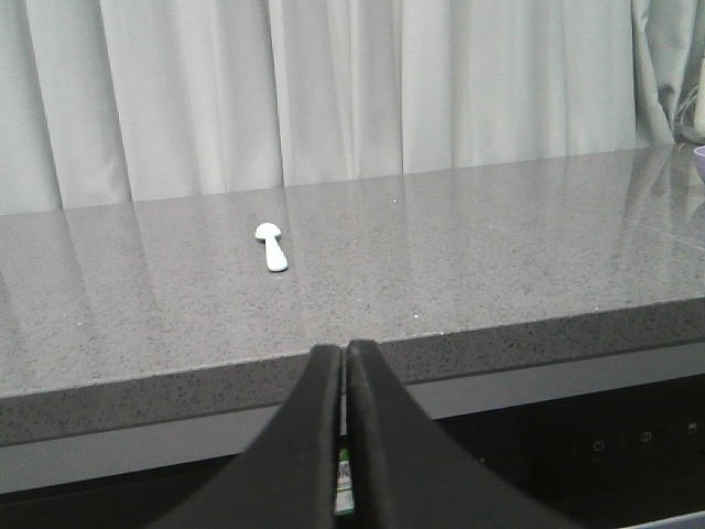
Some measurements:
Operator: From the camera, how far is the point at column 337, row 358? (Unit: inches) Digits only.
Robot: 4.2
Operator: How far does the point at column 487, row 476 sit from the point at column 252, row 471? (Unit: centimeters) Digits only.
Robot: 3.0
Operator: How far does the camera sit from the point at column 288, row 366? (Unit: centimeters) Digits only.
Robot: 41.7
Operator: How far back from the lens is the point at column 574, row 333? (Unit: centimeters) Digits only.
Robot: 44.7
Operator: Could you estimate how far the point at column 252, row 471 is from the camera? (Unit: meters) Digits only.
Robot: 0.071
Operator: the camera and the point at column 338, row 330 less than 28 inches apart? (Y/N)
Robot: Y.
